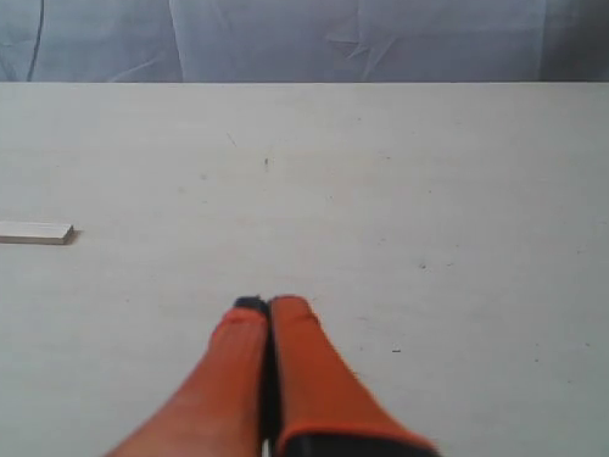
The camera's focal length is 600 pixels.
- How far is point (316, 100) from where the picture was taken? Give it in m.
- 0.644 metres
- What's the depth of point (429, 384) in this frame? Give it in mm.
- 341 millimetres
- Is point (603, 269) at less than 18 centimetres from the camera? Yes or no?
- no
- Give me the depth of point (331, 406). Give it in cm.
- 8.0 centimetres
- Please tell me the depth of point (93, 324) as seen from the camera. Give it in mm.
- 381 millimetres
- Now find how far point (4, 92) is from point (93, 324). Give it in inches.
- 17.1 inches
